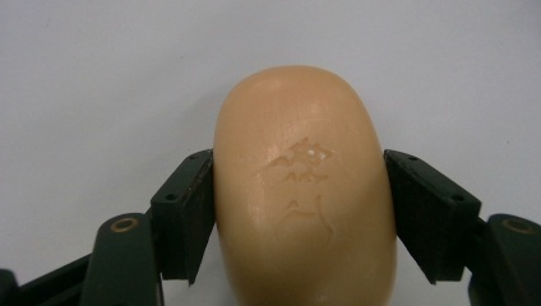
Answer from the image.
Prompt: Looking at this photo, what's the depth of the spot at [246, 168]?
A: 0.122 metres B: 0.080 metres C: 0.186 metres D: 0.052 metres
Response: B

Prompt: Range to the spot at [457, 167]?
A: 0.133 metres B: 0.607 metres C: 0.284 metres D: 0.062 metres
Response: A

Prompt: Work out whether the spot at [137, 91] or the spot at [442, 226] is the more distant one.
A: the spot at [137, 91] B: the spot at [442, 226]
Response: A

